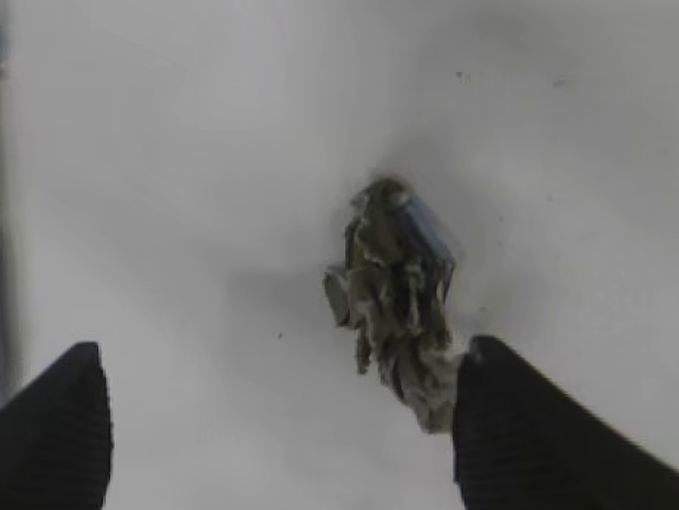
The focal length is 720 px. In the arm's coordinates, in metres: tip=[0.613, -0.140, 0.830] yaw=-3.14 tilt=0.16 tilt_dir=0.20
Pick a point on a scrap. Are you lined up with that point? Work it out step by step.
Scrap: at (397, 296)
Where the gripper would land: (303, 245)
Error right in the image ~ 0.020 m
Error up in the image ~ -0.002 m
Image right, in the arm's axes = (cos(yaw), sin(yaw)) = (cos(-3.14), sin(-3.14)) = (-1.000, -0.002)
Image up, in the arm's axes = (-sin(yaw), cos(yaw)) = (0.002, -1.000)
Move = error right * image right + error up * image up = 0.020 * (-1.000, -0.002) + (-0.002) * (0.002, -1.000) = (-0.020, 0.002) m
Target = tip + move = (0.613, -0.140) + (-0.020, 0.002) = (0.593, -0.138) m
Distance to move = sqrt((-0.020)**2 + 0.002**2) = 0.02010 m
Lined up (within 0.02 m)? 0.02010 >= 0.02, so no
